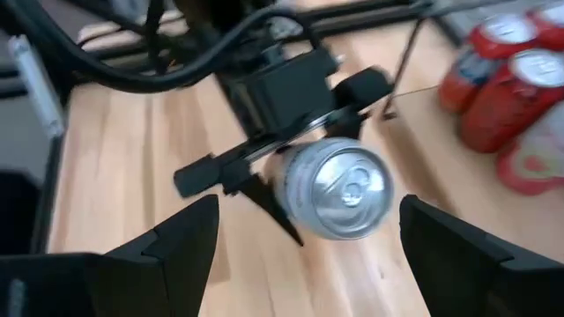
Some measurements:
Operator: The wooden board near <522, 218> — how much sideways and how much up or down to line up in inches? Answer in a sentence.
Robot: The sideways and vertical offset from the gripper's axis to the wooden board near <522, 218> is 10.6 inches right and 4.9 inches down.
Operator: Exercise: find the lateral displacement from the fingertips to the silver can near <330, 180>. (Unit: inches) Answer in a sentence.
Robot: Lining my fingers up with the silver can near <330, 180> takes a sideways move of 0.6 inches right.
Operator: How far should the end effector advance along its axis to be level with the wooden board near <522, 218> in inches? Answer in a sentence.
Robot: The gripper's remaining advance to be level with the wooden board near <522, 218> is 7.5 inches.
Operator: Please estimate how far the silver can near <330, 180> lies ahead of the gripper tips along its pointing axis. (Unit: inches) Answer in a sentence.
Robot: Looking down the gripper's axis, the fingertips are behind the silver can near <330, 180> by 2.0 inches.
